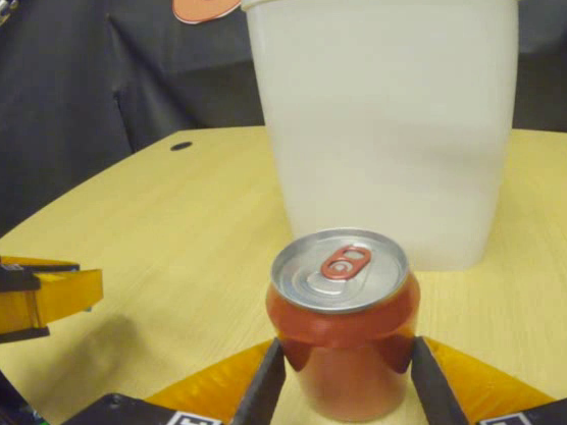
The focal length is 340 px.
In camera coordinates, the spot at (219, 175) has a depth of 55.8 cm.
The camera is separated from the spot at (390, 14) by 16.2 cm.
Relative to the camera, the spot at (162, 327) sits at a depth of 26.4 cm.
The z-distance from the camera to the spot at (428, 247) is 26.2 cm.
